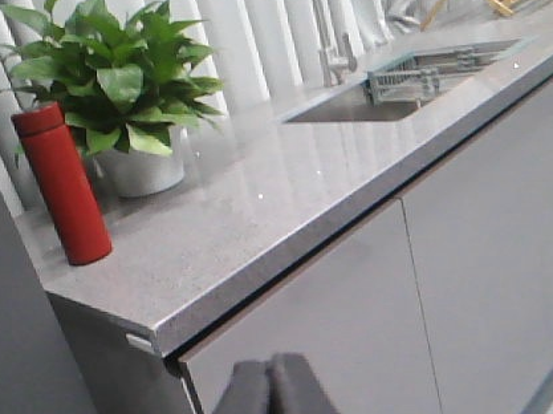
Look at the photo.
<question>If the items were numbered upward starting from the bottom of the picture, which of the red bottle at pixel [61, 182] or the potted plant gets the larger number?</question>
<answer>the potted plant</answer>
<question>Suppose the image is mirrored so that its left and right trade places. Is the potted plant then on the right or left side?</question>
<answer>right</answer>
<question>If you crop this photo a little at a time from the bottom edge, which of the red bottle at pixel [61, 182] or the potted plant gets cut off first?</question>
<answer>the red bottle</answer>
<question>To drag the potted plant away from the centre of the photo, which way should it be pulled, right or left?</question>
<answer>left</answer>
